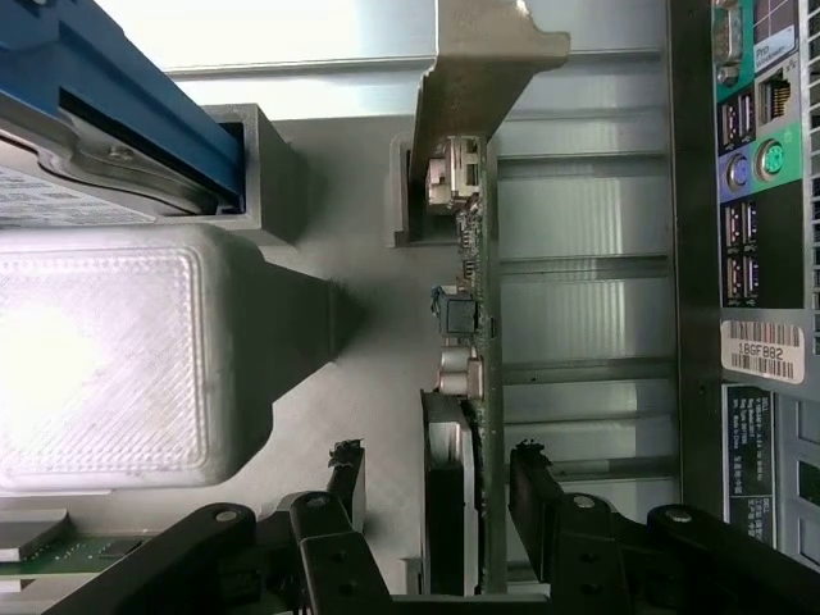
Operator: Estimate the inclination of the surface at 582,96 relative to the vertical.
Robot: About 90°
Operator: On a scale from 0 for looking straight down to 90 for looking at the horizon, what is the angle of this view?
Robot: About 2°
